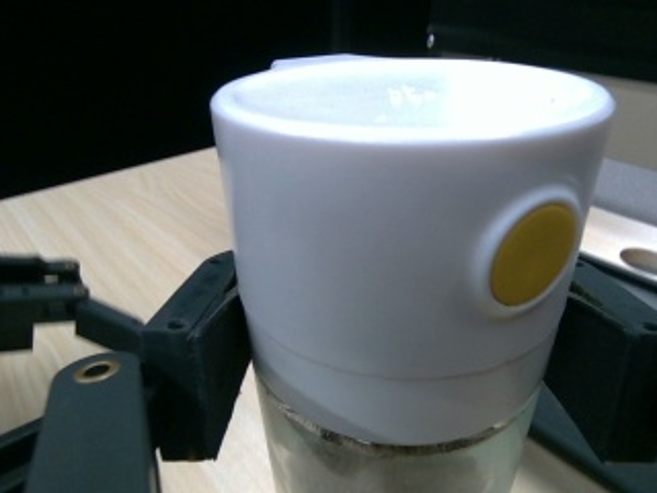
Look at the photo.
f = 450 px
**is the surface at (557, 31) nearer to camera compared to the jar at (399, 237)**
No

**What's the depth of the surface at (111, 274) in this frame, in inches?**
14.3

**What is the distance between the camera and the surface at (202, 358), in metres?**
0.067

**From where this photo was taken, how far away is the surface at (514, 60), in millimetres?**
325

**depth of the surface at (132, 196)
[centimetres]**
47.5

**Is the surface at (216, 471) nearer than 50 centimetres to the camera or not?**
Yes

